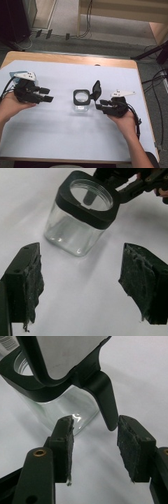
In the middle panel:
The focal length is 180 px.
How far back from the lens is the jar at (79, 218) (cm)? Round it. around 20 cm
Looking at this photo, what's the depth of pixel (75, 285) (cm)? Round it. around 23 cm
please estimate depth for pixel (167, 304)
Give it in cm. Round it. around 8 cm
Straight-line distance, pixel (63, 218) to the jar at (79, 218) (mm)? around 22 mm
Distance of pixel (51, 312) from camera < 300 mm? yes
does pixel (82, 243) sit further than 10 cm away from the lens yes
